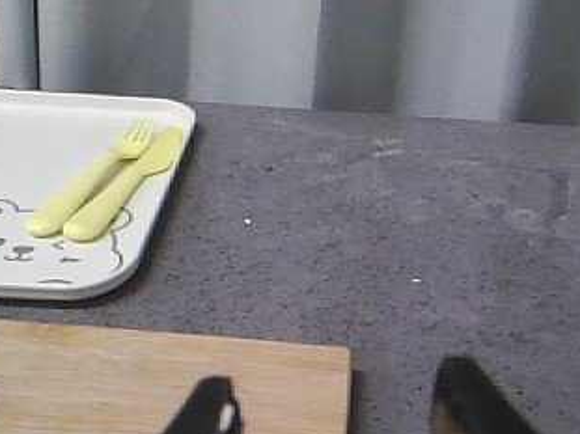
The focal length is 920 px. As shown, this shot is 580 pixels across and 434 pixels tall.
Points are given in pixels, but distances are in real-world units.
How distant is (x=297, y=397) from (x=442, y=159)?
308mm

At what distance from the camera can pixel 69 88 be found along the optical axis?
767 millimetres

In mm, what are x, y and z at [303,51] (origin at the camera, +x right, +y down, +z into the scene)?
(11, -134, 737)

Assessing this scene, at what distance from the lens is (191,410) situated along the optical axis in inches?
4.03

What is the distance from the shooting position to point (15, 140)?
659mm

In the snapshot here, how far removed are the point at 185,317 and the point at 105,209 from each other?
0.12 meters

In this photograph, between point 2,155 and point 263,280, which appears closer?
point 263,280

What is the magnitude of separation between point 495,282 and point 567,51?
0.28 metres

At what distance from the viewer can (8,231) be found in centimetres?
54.6

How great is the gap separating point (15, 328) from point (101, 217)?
12.6 cm

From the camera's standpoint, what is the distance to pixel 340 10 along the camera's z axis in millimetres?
722

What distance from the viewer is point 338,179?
630 millimetres

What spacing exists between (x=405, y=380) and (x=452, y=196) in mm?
201

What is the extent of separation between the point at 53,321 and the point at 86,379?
0.241 feet

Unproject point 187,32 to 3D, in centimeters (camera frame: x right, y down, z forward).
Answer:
(-8.5, -15.3, 76.1)

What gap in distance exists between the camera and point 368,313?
0.49 meters

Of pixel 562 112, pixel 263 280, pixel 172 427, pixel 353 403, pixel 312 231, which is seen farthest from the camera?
pixel 562 112

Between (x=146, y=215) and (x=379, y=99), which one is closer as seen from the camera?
(x=146, y=215)

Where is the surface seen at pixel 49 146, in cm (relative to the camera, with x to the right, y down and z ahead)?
(-16.8, -5.0, 65.1)

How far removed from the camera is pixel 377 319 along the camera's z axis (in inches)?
19.11

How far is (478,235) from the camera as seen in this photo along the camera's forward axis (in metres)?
0.57

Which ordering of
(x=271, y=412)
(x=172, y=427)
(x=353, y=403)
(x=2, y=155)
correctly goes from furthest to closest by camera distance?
(x=2, y=155) > (x=353, y=403) > (x=271, y=412) > (x=172, y=427)

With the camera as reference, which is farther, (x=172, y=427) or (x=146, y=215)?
(x=146, y=215)
